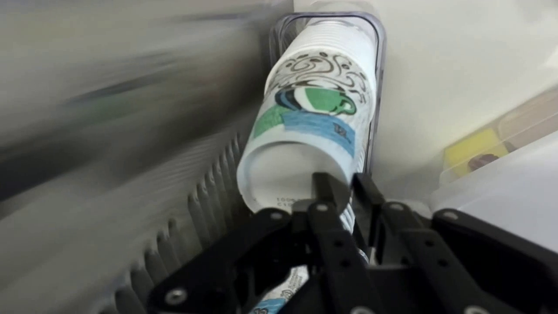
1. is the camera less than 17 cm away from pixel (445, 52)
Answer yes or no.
No.
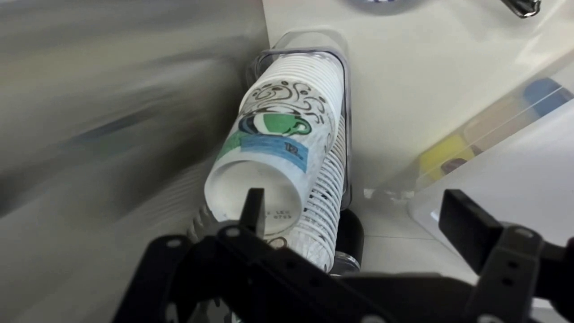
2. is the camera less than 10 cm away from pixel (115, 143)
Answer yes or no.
No.
